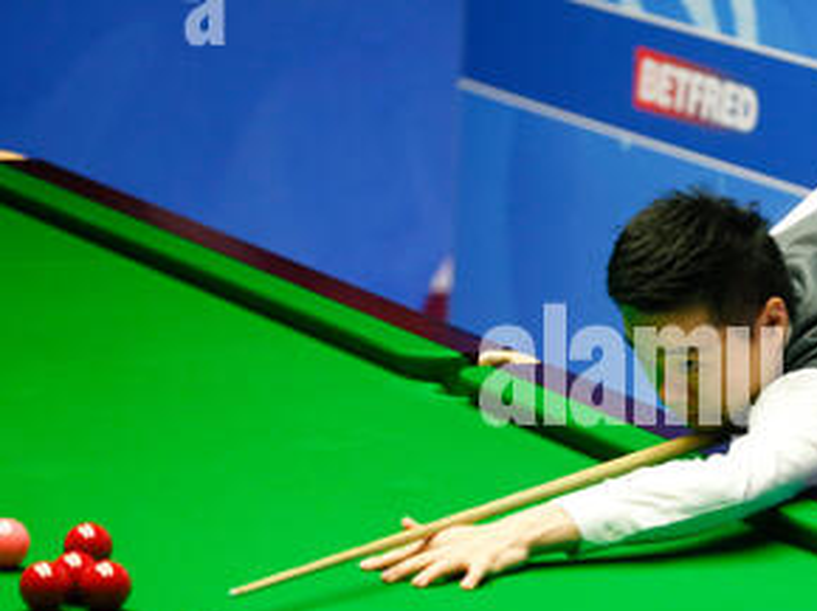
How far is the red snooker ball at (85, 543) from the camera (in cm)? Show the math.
Endpoints: (63, 543), (112, 543)
Actual size ≈ 5.4 cm
Size in pixels = 112 − 63 = 49 px
Focal length ≈ 4130 px
Distance = focal length × actual size ÷ size in pixels = 4130 × 5.4 ÷ 49 = 455.1 cm
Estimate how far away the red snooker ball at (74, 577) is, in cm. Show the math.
Endpoints: (75, 551), (75, 602)
Actual size ≈ 5.2 cm
Size in pixels = 602 − 551 = 51 px
Distance = focal length × actual size ÷ size in pixels = 4130 × 5.2 ÷ 51 = 421.1 cm
